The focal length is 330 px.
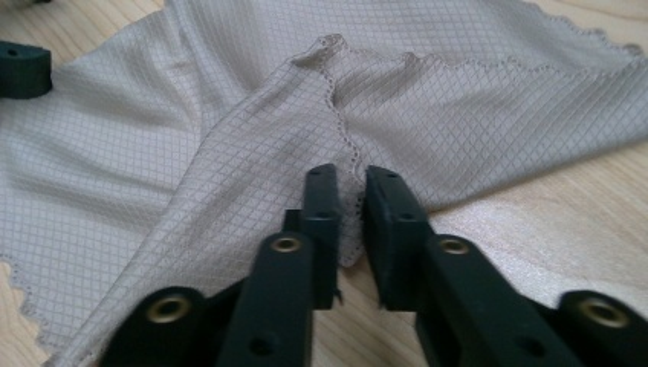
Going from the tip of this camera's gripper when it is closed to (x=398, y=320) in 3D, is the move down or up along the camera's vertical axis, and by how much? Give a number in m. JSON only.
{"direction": "down", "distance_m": 0.036}

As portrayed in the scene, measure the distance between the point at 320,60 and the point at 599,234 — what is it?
11.3 cm

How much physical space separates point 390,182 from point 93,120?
121mm

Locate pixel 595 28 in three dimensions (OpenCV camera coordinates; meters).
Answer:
(0.111, -0.064, 0.135)

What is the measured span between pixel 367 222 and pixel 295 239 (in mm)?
27

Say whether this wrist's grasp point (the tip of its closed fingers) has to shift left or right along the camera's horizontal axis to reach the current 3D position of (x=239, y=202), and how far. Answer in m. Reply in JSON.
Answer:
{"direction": "left", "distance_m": 0.034}

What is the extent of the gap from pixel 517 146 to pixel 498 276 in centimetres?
5.6

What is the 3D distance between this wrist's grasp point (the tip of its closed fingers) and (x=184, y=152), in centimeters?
6.3

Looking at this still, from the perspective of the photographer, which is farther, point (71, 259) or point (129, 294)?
point (71, 259)

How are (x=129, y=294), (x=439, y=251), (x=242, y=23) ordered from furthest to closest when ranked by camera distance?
(x=242, y=23) → (x=129, y=294) → (x=439, y=251)

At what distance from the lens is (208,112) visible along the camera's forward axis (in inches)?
4.82

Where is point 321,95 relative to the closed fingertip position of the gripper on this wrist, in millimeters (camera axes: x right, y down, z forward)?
(-9, -38, 7)

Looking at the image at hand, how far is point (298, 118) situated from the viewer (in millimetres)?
114

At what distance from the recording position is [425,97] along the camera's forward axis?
0.116 m

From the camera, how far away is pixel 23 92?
0.139m

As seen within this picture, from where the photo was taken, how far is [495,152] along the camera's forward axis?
101 millimetres

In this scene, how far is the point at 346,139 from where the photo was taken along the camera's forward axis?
0.360 feet

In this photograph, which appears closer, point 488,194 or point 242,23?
point 488,194

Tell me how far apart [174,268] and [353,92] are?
0.082m

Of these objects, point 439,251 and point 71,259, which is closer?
point 439,251

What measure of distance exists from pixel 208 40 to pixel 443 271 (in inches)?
5.27

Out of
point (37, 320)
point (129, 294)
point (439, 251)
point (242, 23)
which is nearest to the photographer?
point (439, 251)

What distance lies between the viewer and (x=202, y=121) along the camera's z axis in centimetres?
12.1

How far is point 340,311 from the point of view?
104 mm

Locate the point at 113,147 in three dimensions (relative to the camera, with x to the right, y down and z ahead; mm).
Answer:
(-85, -14, 133)

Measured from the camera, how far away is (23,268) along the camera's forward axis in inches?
4.70

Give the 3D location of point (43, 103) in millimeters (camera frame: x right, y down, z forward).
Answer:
(-123, -35, 145)
